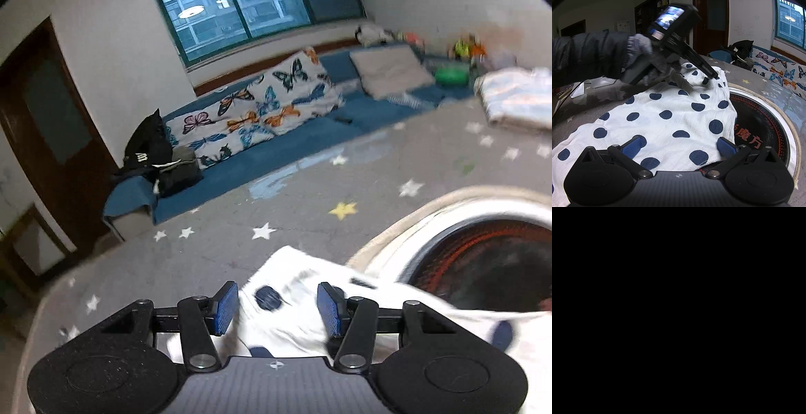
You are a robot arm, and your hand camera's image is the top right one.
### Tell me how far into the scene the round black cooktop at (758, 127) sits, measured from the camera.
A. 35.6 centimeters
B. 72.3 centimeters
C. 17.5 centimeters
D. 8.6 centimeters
C

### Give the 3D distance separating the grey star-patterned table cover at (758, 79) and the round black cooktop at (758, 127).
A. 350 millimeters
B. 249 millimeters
B

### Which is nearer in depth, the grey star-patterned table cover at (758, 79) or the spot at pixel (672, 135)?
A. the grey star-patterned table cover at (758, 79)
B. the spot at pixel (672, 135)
B

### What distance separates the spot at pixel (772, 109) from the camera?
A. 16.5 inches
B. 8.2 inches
B

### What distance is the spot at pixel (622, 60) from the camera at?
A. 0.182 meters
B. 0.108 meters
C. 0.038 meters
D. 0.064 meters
A

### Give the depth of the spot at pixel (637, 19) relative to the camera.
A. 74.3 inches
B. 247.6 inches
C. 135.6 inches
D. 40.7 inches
C

